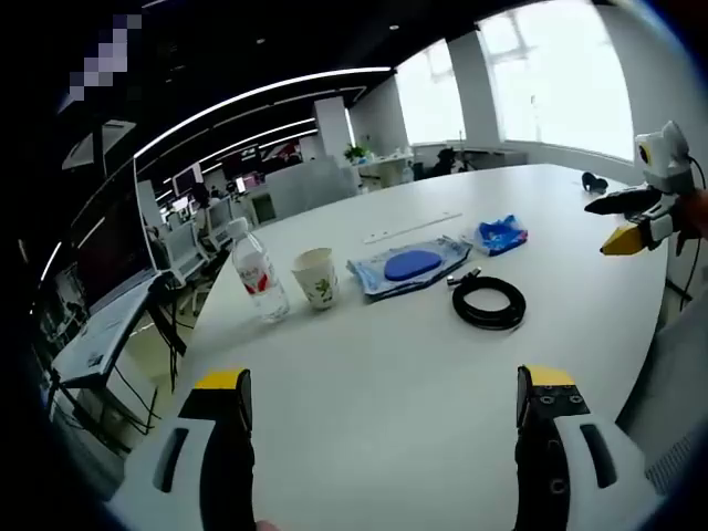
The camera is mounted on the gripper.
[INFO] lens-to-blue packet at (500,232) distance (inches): 17.7
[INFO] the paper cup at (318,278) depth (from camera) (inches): 13.2
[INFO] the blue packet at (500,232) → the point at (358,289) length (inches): 12.7
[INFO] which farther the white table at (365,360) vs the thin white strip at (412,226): thin white strip
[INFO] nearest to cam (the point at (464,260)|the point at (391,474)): point at (391,474)
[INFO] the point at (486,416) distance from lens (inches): 6.8
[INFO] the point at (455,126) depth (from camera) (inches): 114.9
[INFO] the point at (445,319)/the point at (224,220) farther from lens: point at (224,220)
